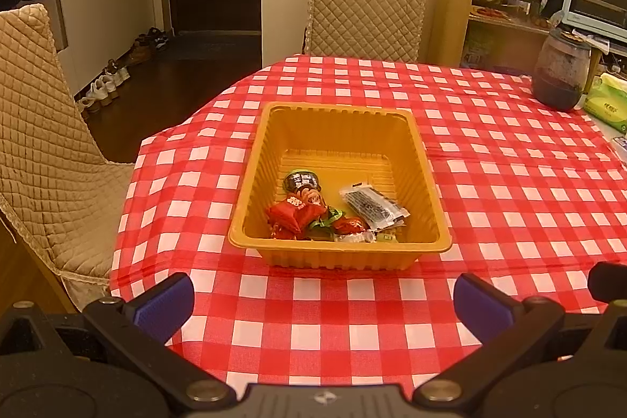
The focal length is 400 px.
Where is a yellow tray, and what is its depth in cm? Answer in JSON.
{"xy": [348, 146], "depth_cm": 58.9}
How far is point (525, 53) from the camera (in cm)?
157.4
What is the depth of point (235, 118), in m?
0.658
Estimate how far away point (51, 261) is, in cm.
77.3
